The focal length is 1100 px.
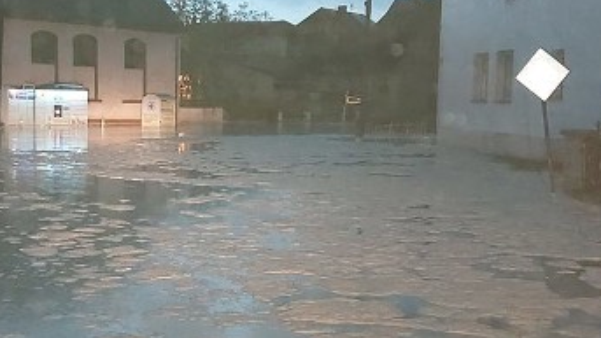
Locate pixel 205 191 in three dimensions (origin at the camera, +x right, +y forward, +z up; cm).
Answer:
(-157, 1819, -38)

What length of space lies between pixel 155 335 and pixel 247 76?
6571 centimetres

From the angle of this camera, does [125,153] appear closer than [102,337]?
No

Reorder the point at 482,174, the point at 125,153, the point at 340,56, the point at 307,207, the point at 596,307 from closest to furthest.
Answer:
1. the point at 596,307
2. the point at 307,207
3. the point at 482,174
4. the point at 125,153
5. the point at 340,56

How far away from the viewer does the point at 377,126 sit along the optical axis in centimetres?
5426

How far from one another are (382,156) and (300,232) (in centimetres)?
1678

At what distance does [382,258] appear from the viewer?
36.9 feet

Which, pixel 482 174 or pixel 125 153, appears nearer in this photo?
pixel 482 174

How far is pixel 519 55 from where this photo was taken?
30402mm

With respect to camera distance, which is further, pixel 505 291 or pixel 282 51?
pixel 282 51

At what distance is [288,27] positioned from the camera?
77.3 m

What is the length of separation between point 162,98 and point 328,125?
44.5 ft

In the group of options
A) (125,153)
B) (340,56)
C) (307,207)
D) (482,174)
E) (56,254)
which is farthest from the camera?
(340,56)

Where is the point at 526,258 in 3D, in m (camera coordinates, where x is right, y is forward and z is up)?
(2.32, 11.49, -0.92)

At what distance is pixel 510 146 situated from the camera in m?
30.4

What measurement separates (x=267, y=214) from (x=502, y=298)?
243 inches

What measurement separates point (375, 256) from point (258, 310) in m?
3.13

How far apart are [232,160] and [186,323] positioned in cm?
1902

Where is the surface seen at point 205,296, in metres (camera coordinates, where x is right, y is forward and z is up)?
(-0.77, 8.91, -1.04)

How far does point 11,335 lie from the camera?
7330 mm

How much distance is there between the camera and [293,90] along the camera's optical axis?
7396 cm

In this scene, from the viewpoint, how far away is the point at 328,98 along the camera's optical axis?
73.3 metres

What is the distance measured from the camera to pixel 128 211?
15.0 metres
